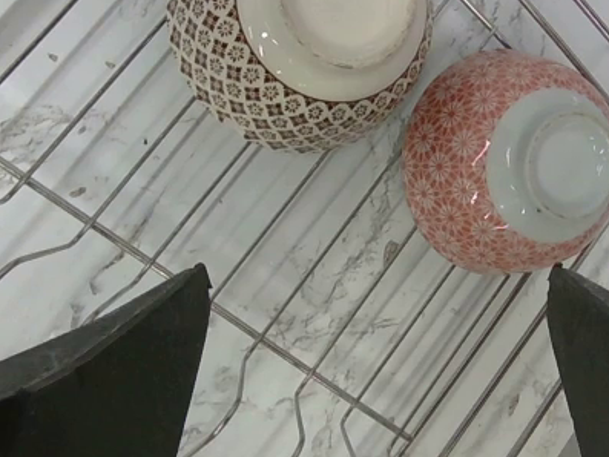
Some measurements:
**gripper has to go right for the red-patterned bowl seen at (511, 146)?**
Yes.

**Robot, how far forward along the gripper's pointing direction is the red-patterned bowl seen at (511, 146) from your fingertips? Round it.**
Approximately 11 centimetres.

